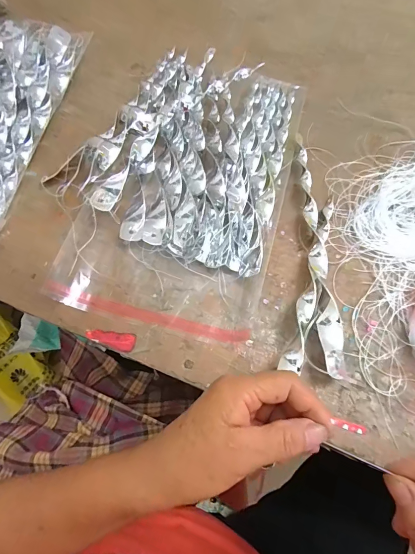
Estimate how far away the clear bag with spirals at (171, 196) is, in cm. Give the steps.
Opposite edges: (209, 50), (145, 323)
Real span ≈ 32.0 cm
Span in pixels = √((209 - 145)² + (323 - 50)²) = 280 px
Focal length ≈ 330 px
Depth = focal length · real span / span in pixels = 330 · 32.0 / 280 = 37.7 cm
